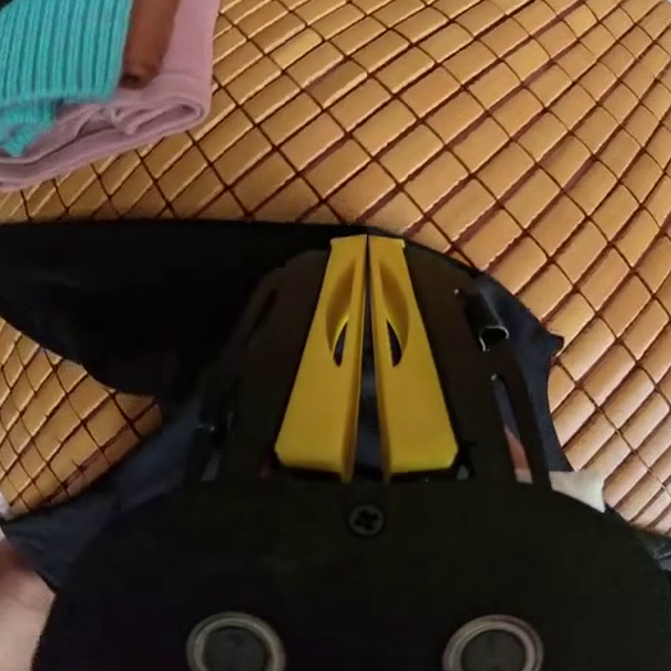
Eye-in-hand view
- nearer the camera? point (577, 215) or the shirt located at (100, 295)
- point (577, 215)
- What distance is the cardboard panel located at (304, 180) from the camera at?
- can't see any cardboard panel
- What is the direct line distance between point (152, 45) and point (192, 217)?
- approx. 4.3in
